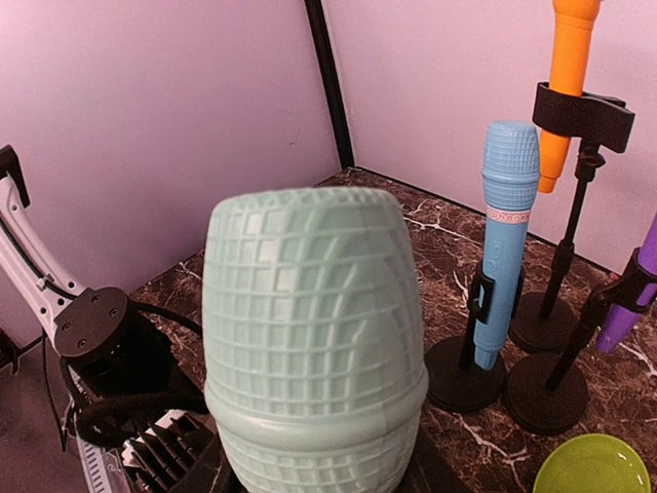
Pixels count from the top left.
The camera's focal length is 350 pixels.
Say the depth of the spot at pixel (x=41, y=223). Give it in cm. roughly 56.2 cm
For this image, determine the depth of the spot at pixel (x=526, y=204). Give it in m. roughly 0.220 m
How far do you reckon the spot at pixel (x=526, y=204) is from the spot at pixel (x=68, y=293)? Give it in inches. roughly 14.0 in
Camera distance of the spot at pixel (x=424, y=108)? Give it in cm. roughly 67.1 cm
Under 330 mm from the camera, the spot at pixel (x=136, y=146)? no
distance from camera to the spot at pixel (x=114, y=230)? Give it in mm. roughly 673 mm
